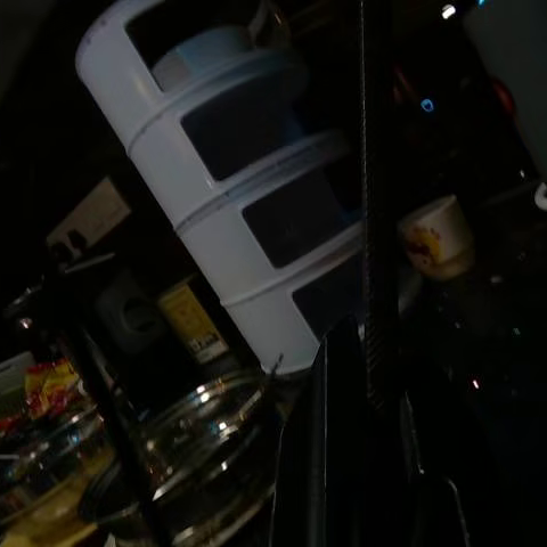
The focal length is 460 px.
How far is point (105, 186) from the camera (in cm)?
88.4
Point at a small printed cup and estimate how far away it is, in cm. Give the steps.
Position in the image: (439, 235)
Opposite edges: (407, 255), (469, 228)
Span in the image = √((469 − 407)² + (255 − 228)²) = 68 px
Real span ≈ 7.9 cm
Depth = focal length × real span ÷ span in the image = 460 × 7.9 ÷ 68 = 53.4 cm
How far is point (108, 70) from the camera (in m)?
0.470
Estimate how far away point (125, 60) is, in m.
0.460
